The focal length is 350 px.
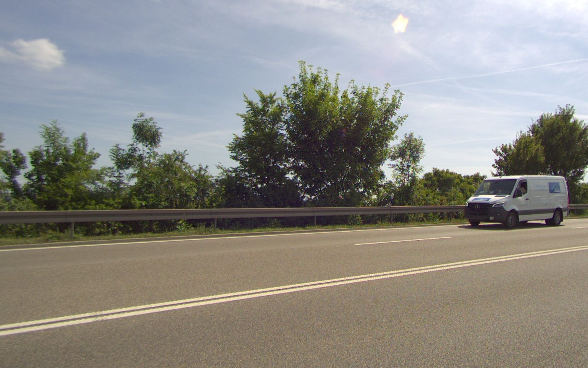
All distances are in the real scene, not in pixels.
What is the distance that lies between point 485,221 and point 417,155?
17.0 feet

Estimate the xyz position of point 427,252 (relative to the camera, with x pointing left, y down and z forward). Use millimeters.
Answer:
(-3146, 1556, 8174)

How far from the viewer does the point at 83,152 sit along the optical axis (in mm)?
13482

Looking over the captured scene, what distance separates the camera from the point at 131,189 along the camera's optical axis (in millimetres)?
13062

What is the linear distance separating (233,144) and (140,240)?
8.55 metres

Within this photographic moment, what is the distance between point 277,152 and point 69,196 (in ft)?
26.6

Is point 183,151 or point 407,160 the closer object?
point 183,151

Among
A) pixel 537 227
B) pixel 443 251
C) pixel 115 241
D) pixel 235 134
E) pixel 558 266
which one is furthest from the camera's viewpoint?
pixel 235 134

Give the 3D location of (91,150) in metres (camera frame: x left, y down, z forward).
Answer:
(8.62, -1.39, 15.47)

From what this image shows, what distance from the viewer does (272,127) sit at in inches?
714

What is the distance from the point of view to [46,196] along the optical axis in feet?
40.7

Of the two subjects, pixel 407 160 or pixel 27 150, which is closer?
pixel 27 150

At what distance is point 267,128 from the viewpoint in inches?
665

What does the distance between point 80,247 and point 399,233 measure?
9.15 meters

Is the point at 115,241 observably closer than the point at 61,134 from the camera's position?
Yes

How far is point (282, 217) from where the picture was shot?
15477mm

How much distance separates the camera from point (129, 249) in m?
8.53

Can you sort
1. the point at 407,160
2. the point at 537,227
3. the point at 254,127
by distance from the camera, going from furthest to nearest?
the point at 407,160 > the point at 254,127 > the point at 537,227

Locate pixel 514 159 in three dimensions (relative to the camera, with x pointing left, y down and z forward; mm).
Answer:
(-16175, -1693, 25230)

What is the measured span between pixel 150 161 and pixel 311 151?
24.2 ft

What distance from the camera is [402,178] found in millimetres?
20121

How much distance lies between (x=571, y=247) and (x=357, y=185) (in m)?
9.92

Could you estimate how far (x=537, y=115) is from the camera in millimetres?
28709
